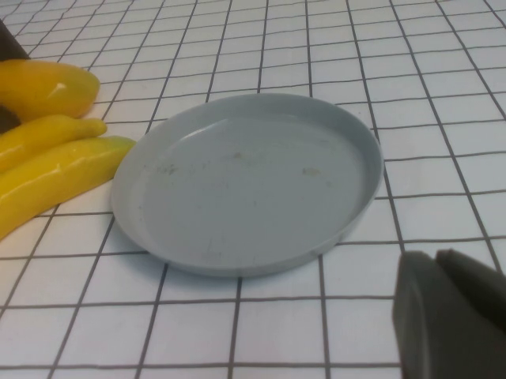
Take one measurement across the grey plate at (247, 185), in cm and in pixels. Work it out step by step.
Physical span ≈ 18.2 cm
Opposite edges: (113, 185), (379, 185)
Span in the image = 379 - 113 = 266 px
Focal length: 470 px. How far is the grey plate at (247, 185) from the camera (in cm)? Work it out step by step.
Distance from the camera = focal length * physical span / span in the image = 470 * 18.2 / 266 = 32.2 cm
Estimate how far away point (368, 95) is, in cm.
40.7
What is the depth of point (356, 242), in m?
0.291
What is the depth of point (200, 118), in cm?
39.4
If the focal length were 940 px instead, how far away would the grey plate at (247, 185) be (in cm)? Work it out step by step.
Distance from the camera = focal length * physical span / span in the image = 940 * 18.2 / 266 = 64.3 cm
